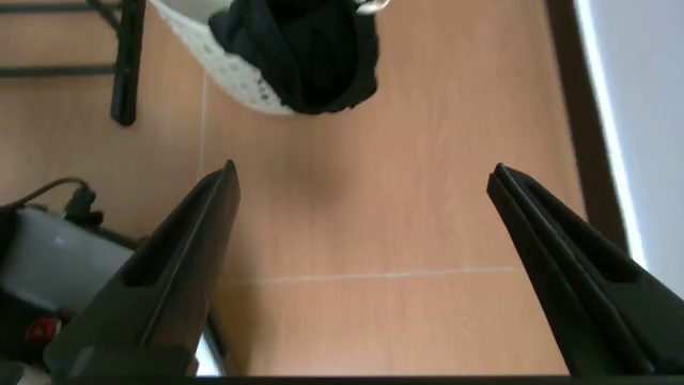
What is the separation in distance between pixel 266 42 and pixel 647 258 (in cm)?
75.7

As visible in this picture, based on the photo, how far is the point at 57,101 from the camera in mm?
761

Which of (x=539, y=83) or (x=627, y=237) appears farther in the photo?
(x=539, y=83)

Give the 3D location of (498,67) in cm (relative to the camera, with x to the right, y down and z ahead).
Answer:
(38.1, -30.4, 84.1)

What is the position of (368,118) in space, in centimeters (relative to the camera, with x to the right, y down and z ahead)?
(6.1, -16.9, 78.9)

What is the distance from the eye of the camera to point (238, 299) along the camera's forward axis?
0.69 meters

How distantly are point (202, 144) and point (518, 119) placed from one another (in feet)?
2.37

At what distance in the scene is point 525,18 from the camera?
88.0cm

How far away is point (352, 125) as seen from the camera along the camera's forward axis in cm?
78.3

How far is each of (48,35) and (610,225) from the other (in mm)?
1307

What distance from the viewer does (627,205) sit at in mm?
674

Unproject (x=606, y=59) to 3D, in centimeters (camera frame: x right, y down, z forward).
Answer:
(55.5, -28.0, 72.3)

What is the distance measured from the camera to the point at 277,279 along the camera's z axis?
703 millimetres

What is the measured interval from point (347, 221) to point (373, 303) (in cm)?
17.3

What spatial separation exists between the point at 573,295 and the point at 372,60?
359 mm

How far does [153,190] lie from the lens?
0.73 metres

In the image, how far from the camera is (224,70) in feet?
1.83

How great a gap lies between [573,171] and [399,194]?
1.353ft

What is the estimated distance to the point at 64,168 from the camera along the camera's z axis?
0.73 metres
